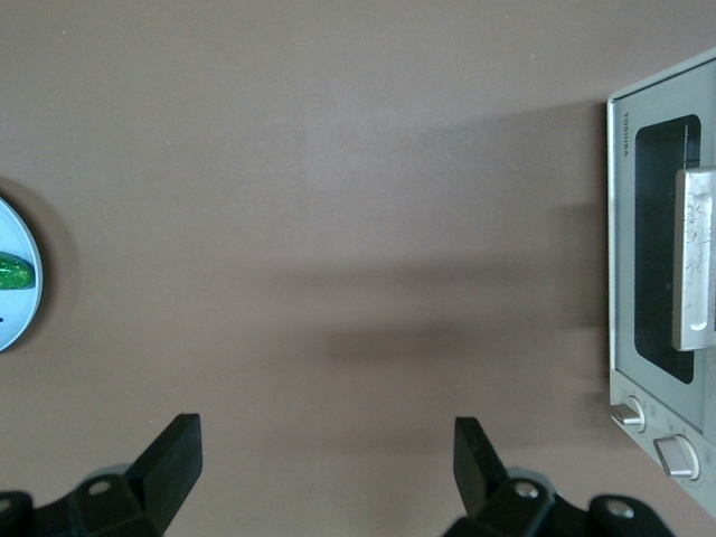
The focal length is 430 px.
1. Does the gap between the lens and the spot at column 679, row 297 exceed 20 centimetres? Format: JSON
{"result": true}
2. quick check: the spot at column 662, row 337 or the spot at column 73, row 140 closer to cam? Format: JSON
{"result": "spot at column 662, row 337"}
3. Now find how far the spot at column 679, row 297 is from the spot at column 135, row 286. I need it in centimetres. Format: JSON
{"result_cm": 54.6}
